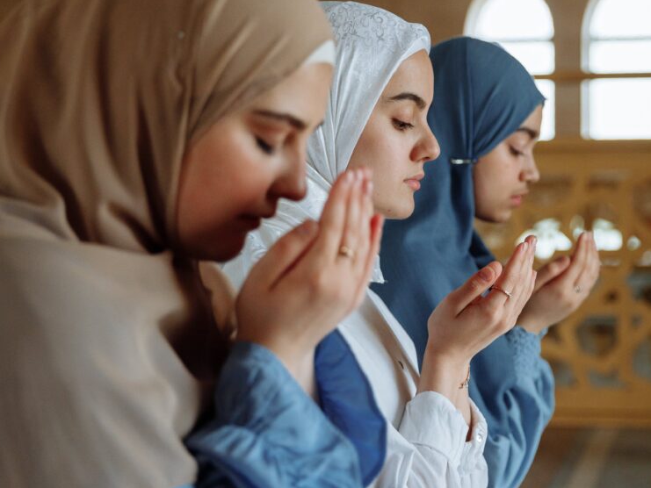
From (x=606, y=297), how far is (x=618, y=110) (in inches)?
269

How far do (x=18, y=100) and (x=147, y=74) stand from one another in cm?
11

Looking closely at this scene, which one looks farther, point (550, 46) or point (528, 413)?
point (550, 46)

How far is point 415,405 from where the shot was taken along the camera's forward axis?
124 cm

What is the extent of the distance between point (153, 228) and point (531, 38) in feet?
33.6

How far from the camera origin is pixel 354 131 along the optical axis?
4.72ft

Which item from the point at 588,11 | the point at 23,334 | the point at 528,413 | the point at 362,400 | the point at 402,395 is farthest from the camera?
the point at 588,11

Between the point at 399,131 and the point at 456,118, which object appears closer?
the point at 399,131

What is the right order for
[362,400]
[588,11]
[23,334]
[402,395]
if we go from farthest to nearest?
1. [588,11]
2. [402,395]
3. [362,400]
4. [23,334]

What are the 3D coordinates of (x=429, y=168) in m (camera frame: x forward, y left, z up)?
(1.94, -0.19, 0.14)

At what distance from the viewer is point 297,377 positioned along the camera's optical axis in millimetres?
857

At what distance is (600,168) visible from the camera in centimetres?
418

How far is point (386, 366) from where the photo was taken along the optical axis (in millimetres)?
1284

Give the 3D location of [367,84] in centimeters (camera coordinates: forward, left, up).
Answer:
(145, -6, 21)

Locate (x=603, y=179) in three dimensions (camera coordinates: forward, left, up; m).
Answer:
(4.12, -1.07, 0.25)

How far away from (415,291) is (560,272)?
0.32 meters

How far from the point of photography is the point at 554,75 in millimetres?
4483

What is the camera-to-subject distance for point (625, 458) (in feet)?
12.9

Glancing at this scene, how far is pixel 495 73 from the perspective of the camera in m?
2.06

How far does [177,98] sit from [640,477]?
126 inches

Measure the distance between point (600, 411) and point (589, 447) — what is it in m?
0.14

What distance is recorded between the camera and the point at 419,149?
1430 millimetres

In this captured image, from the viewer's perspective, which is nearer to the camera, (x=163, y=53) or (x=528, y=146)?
(x=163, y=53)
